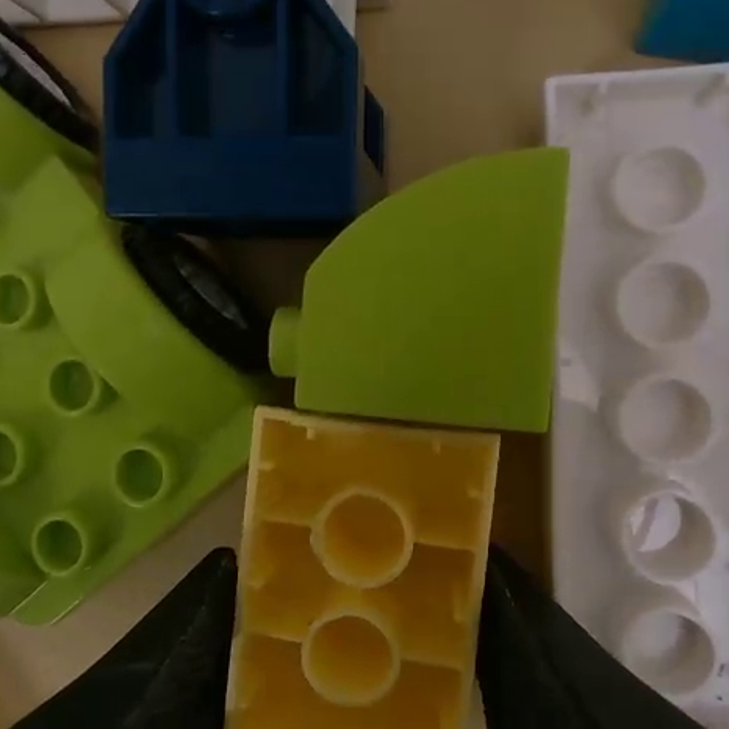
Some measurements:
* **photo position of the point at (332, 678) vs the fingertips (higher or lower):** Lower.
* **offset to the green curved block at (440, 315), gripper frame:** 1.0 centimeters to the right, then 4.6 centimeters up, then 0.5 centimeters back.
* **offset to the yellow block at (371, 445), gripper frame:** 0.2 centimeters to the right, then 2.9 centimeters up, then 0.5 centimeters back.
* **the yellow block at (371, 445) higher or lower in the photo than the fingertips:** Higher.
